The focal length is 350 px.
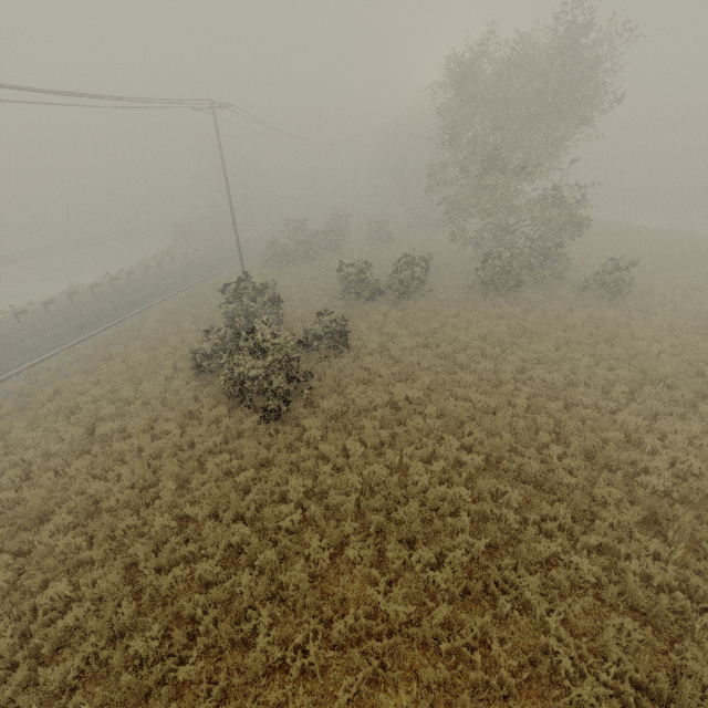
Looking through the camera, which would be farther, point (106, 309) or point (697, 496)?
point (106, 309)

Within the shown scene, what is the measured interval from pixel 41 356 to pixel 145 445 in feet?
39.4

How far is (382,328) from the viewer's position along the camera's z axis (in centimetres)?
1898

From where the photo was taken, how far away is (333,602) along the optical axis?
721cm

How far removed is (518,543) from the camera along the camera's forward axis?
7.27 metres

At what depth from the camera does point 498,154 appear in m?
17.9

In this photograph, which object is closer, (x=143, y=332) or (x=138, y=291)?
(x=143, y=332)

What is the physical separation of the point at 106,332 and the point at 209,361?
37.3 ft

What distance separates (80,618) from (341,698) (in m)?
5.37

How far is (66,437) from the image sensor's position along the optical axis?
12.6 metres

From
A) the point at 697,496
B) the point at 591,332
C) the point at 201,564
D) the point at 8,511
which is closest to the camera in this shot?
the point at 201,564

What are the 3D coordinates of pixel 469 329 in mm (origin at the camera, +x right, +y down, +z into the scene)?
(5689, -1225, 17422)

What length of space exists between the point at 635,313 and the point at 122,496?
22.2 meters

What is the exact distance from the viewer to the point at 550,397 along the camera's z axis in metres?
12.6

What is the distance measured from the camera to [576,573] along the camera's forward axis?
7.15 meters

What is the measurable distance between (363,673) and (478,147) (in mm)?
24495

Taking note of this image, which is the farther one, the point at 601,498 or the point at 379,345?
the point at 379,345

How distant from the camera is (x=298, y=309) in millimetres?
21656

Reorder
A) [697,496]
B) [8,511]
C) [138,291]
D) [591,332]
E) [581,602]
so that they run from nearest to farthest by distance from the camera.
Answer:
[581,602] < [697,496] < [8,511] < [591,332] < [138,291]

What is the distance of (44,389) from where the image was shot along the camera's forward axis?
15.1 metres
